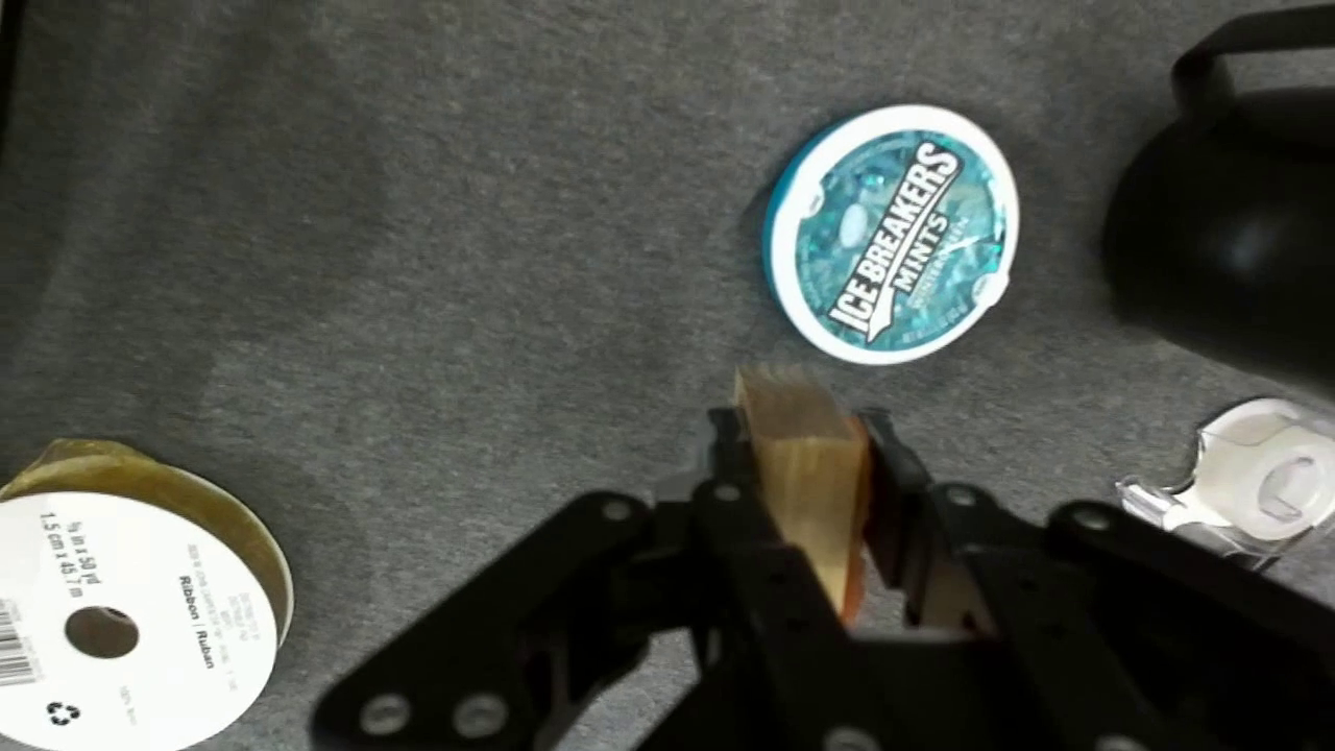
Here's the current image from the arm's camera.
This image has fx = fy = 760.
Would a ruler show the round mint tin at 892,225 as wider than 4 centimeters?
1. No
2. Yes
2
